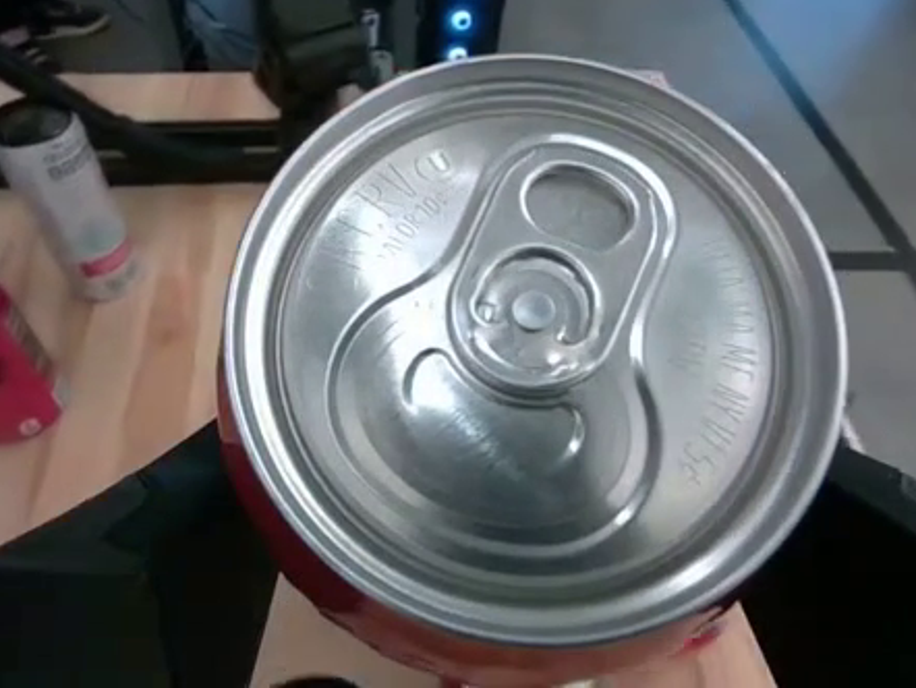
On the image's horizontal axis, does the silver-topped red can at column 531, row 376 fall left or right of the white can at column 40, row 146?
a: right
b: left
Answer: a
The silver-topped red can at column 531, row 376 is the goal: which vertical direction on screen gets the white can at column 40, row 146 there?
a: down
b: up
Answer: a
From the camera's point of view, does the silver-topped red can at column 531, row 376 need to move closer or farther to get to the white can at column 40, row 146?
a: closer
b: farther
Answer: b
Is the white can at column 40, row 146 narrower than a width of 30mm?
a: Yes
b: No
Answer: b
